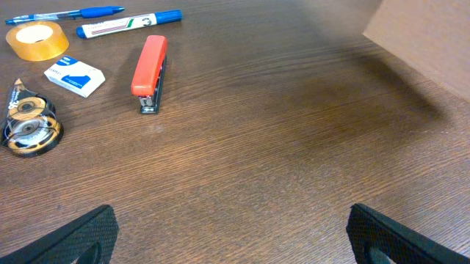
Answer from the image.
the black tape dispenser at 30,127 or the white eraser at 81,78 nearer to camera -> The black tape dispenser, it seems.
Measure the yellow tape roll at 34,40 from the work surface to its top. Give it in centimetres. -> Its top is 1.9 centimeters up.
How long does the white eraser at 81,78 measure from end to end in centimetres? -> It comes to about 5.3 centimeters.
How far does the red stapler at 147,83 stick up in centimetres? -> I'd say 4.0 centimeters.
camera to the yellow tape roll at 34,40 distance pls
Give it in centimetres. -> About 27.0 centimeters.
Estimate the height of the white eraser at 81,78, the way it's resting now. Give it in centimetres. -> It's 1.7 centimeters tall.
